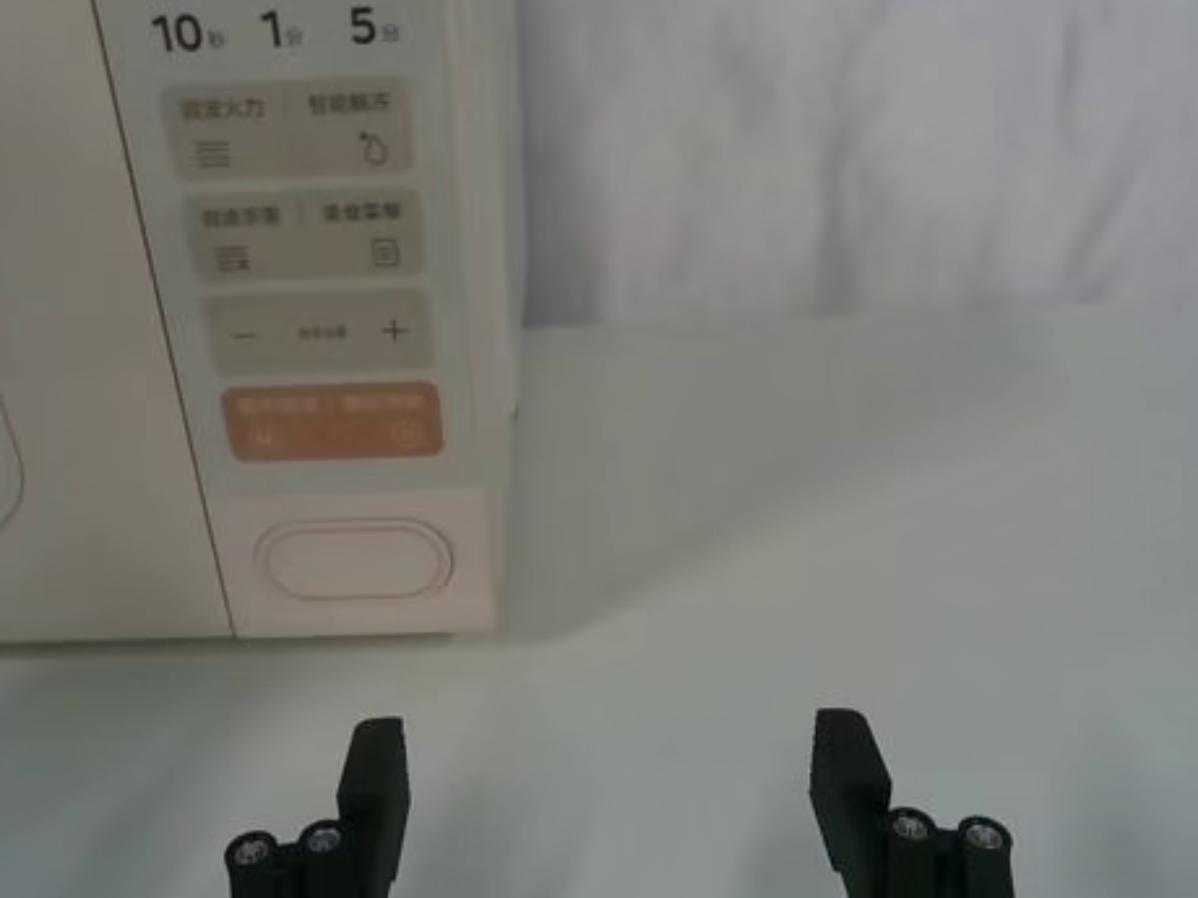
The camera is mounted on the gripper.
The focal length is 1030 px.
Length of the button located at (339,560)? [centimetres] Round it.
Approx. 6 cm.
